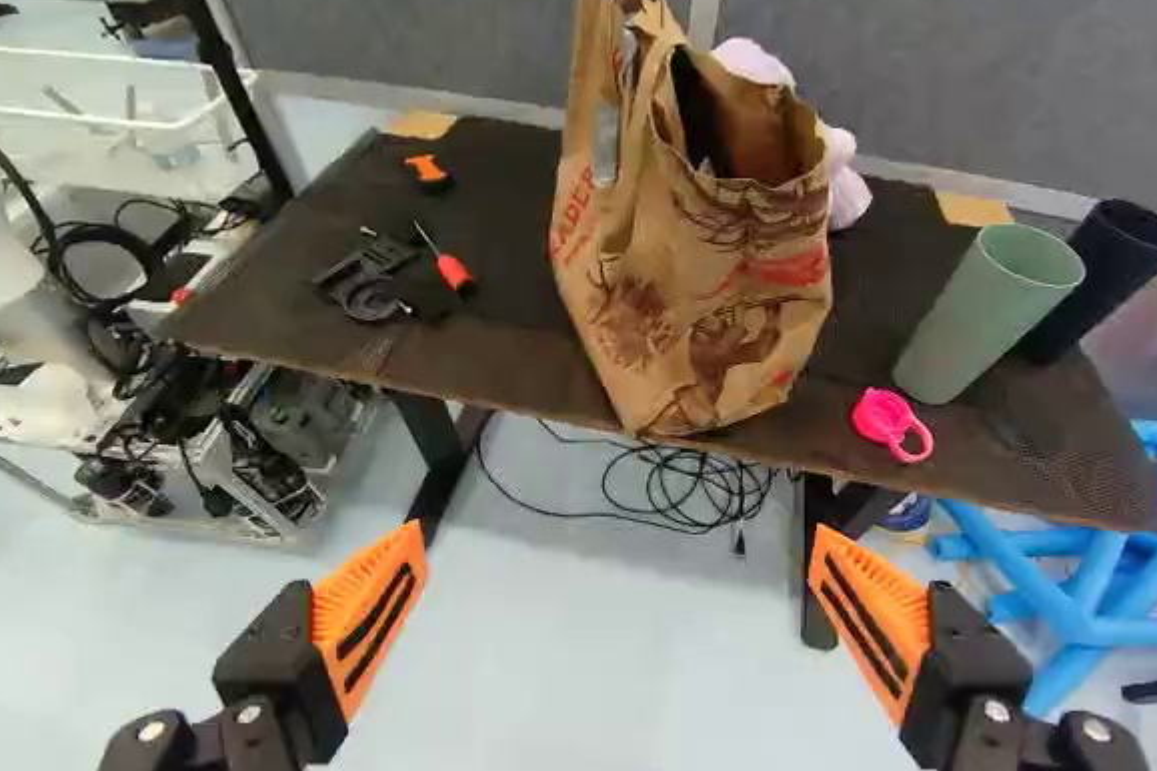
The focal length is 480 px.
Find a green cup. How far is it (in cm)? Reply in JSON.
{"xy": [993, 315], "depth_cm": 42.1}
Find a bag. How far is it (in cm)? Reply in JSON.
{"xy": [701, 309], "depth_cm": 40.4}
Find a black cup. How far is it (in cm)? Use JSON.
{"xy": [1113, 277], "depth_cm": 47.1}
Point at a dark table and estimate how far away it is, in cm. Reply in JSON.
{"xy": [469, 355], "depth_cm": 53.5}
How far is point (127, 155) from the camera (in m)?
0.70
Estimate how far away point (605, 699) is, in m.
0.92
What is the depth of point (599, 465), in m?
1.23
